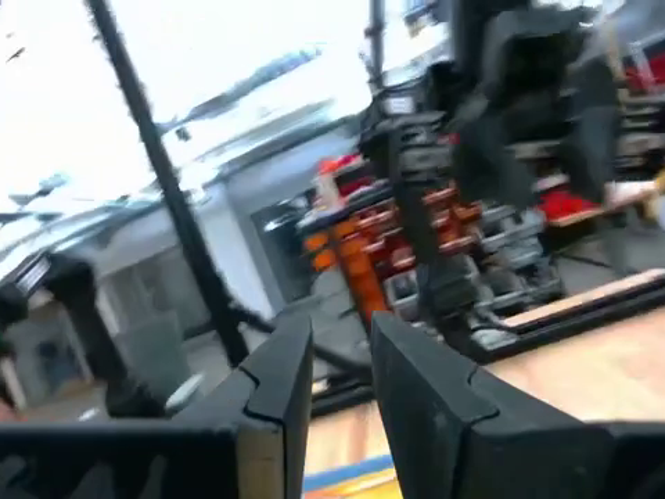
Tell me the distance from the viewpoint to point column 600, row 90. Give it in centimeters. 30 cm or so.
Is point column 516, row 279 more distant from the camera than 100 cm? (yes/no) yes
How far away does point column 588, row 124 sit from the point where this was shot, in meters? Looks like 0.30 m.
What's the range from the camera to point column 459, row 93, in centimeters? 41 cm from the camera.
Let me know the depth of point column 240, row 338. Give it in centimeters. It's roughly 76 cm from the lens.
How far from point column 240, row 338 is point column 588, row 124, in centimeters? Estimated: 61 cm.
